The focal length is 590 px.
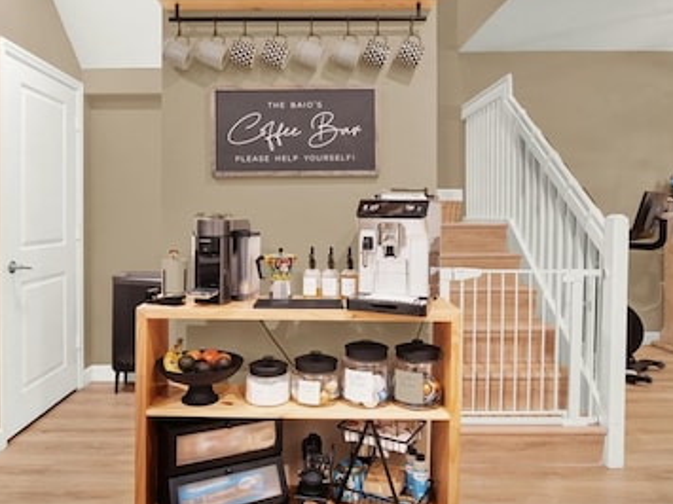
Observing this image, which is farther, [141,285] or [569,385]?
[141,285]

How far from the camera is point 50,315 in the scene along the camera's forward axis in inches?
139

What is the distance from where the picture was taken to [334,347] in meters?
2.39

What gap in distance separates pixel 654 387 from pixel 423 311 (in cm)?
323

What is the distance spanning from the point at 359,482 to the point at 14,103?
2587 mm

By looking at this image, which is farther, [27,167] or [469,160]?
[469,160]

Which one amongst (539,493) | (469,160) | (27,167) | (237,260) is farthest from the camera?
(469,160)

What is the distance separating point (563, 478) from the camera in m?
2.86

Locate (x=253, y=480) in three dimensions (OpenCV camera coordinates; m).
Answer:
(-0.30, 0.79, 2.12)

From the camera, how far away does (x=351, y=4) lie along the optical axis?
2153 mm

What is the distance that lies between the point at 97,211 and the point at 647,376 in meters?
4.15

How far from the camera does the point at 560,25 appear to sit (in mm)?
4847

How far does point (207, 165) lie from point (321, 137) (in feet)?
1.54

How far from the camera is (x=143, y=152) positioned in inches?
158

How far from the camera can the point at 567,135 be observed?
223 inches

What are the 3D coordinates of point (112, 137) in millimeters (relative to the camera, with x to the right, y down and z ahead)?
(-1579, -810, 3997)

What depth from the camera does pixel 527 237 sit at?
4.09 metres

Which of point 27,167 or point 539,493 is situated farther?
point 27,167

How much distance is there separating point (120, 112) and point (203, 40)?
203 centimetres

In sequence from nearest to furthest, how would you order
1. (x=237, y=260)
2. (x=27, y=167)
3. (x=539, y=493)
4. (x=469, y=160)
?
(x=237, y=260), (x=539, y=493), (x=27, y=167), (x=469, y=160)

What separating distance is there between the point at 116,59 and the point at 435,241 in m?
2.89

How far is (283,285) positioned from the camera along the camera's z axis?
210cm

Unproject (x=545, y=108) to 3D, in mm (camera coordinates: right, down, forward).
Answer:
(1972, -1375, 5617)
